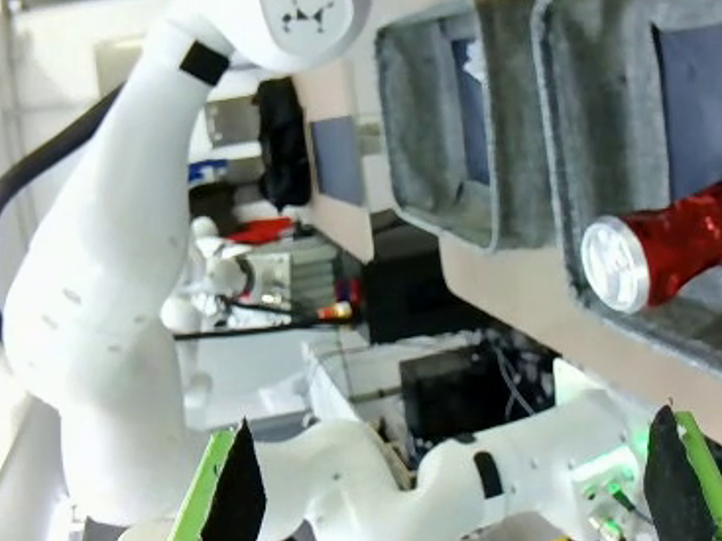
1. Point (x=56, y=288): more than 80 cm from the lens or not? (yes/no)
No.
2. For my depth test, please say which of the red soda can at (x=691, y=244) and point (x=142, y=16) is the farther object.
point (x=142, y=16)
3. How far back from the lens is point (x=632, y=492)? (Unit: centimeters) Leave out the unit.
80.3
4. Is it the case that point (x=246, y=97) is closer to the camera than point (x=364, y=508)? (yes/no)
No.
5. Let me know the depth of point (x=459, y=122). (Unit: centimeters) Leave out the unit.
80.9
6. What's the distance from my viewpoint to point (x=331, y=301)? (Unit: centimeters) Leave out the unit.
212.6
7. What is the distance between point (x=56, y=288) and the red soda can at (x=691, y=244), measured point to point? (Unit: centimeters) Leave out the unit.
36.5
